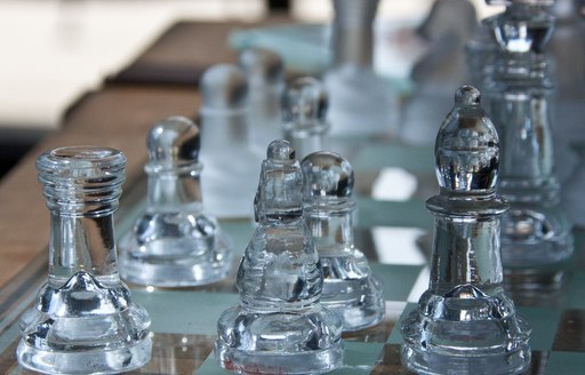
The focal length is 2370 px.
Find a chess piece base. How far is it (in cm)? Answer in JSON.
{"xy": [176, 265], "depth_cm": 53.3}
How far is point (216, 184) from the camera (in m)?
0.599
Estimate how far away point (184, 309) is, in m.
0.512
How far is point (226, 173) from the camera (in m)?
0.602
